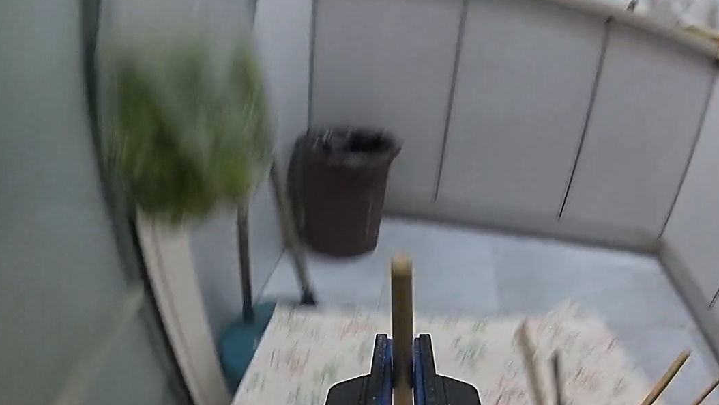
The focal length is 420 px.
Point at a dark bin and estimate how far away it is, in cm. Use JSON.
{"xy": [339, 166], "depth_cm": 96.8}
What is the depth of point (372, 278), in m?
1.093
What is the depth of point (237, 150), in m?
0.190
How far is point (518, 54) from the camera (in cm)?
102.7
